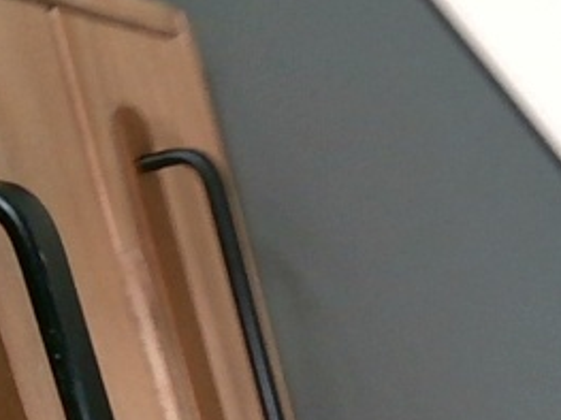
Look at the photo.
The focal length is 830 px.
**Question:** I need to know if the point at <103, 118> is closer than 0.7 meters to the camera.
**Answer:** yep

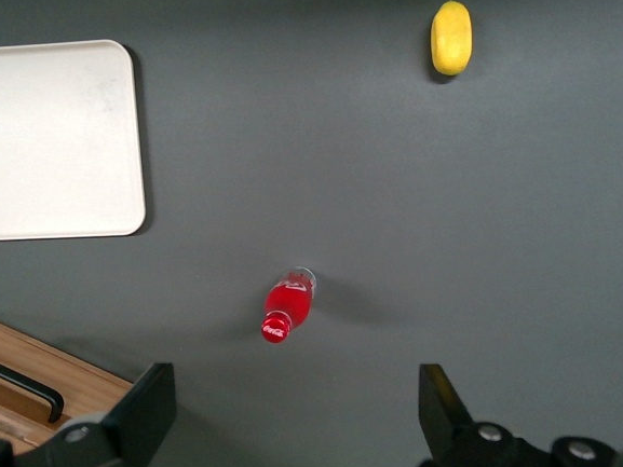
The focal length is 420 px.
**Question:** I need to know if the point at <10, 211> is closer than 1 meter to the camera.
**Answer:** yep

